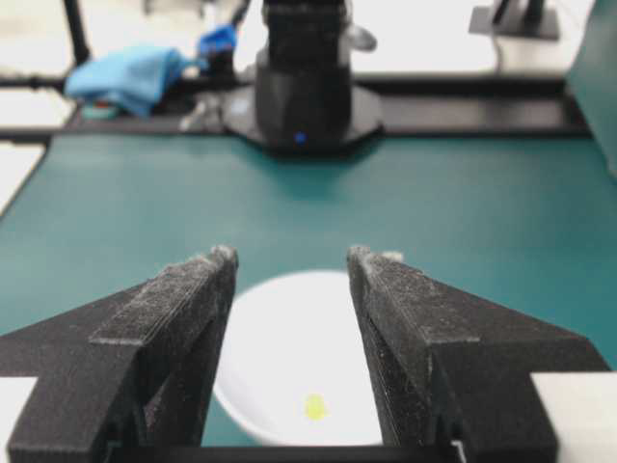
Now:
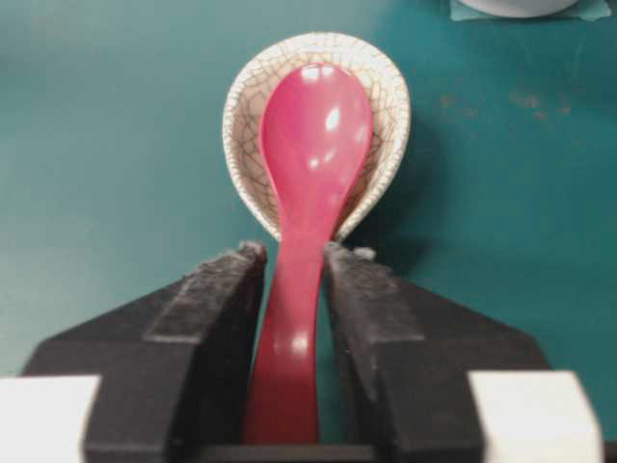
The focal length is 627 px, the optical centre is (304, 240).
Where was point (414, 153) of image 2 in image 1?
out of view
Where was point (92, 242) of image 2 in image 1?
out of view
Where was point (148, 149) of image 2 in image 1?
out of view
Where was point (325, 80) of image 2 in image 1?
out of view
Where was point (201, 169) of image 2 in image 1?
out of view
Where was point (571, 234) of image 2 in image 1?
out of view
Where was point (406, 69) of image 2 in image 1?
out of view
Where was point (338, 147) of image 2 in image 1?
out of view
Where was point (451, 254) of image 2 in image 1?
out of view
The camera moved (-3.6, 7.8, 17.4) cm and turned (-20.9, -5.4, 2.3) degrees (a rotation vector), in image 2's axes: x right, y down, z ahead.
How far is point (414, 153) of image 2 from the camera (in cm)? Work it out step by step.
In image 1: out of view, so can't triangulate
Estimated depth ~ 22.8 cm
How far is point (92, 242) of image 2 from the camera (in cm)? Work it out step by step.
In image 1: out of view, so can't triangulate
Estimated depth ~ 21.7 cm
